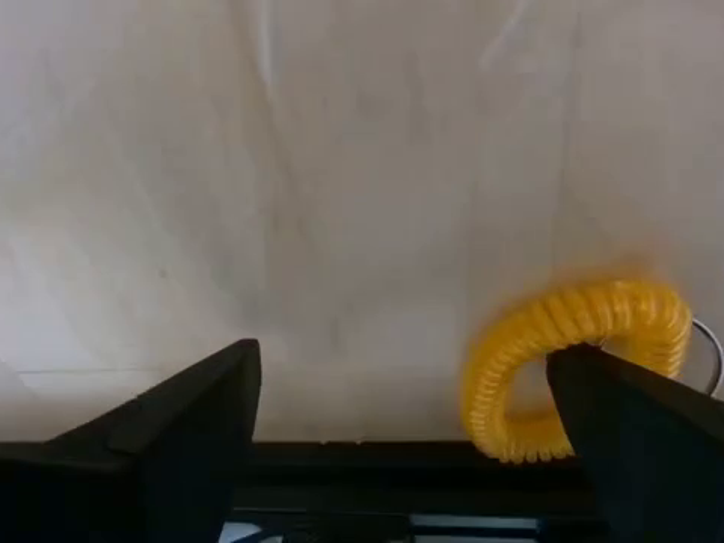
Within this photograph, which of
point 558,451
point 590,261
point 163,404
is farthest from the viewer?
point 558,451

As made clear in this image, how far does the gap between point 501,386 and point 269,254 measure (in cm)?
6.2

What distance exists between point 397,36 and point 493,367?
0.073m

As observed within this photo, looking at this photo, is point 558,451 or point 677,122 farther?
point 558,451

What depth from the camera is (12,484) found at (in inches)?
1.56

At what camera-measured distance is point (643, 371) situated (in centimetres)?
8.7

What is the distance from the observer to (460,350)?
116 millimetres

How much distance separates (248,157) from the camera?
0.290 feet

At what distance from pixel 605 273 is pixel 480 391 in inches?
1.57

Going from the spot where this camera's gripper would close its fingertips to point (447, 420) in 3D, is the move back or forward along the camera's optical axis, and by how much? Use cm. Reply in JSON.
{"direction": "forward", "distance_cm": 2.4}

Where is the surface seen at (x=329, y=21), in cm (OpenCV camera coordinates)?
(-0.5, -3.7, 7.3)

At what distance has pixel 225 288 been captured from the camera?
110mm

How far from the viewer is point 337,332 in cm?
11.6

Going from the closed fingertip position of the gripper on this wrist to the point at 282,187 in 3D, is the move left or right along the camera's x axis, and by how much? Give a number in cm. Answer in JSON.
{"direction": "left", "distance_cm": 2.4}

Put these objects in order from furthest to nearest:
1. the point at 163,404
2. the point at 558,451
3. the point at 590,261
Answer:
1. the point at 558,451
2. the point at 590,261
3. the point at 163,404

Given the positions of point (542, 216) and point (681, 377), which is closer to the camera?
point (542, 216)

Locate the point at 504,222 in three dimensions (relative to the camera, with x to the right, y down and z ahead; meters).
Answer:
(0.027, -0.009, 0.092)

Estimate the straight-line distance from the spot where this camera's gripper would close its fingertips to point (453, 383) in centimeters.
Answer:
2.2

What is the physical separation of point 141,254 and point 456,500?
0.111 metres

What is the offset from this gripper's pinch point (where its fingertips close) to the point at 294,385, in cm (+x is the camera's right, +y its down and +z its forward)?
(-2.7, 1.1, 2.1)

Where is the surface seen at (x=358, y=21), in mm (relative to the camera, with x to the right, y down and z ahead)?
(-1, -37, 72)

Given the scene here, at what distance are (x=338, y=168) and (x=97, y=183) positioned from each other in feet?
0.158

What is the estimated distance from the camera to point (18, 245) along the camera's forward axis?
10.7cm

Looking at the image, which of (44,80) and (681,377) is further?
(681,377)

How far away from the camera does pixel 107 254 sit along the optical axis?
0.106m

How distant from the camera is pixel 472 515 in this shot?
14.2 cm

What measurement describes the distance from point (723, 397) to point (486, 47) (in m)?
0.103
